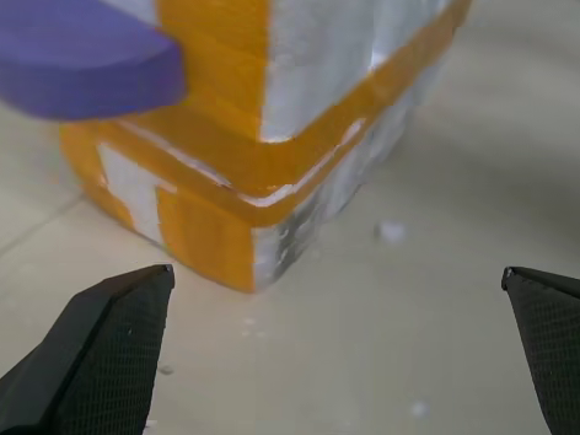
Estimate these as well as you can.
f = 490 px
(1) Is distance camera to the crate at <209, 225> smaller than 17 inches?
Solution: Yes
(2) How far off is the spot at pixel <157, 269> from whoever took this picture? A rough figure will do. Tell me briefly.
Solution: The spot at pixel <157, 269> has a depth from the camera of 4 inches.
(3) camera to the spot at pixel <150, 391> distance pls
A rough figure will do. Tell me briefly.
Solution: The camera sees the spot at pixel <150, 391> at a depth of 3 inches.
